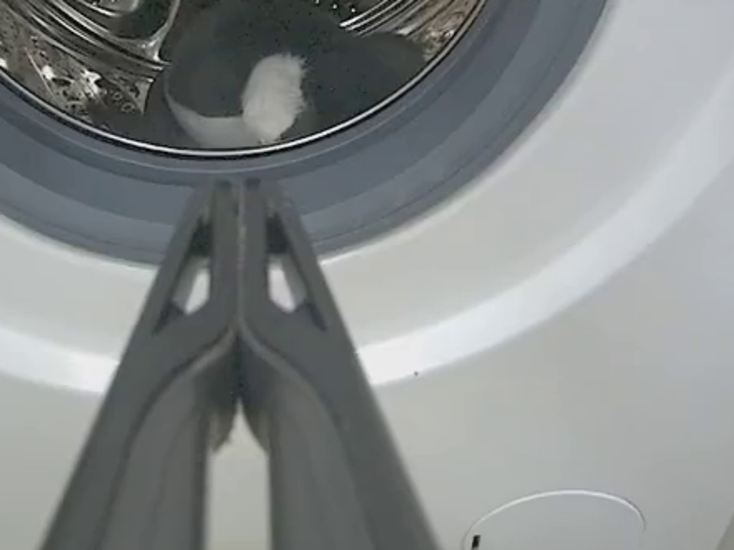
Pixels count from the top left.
Q1. From the camera, how far is point x=729, y=182 (centimetres)?
A1. 38.6 cm

Q2. Quick one: depth of point x=721, y=302 (centimetres)?
A2. 43.7 cm

Q3. Okay, point x=387, y=305 versus point x=674, y=119: which one's closer to the camera?
A3. point x=674, y=119

Q4. What is the depth value of point x=299, y=139 (centimetres)?
A4. 46.8 cm

Q5. Quick one: depth of point x=19, y=375 (centimetres)?
A5. 43.0 cm

Q6. Give me the range from the camera to point x=419, y=115. Measure in centimetres.
A6. 42.0 cm

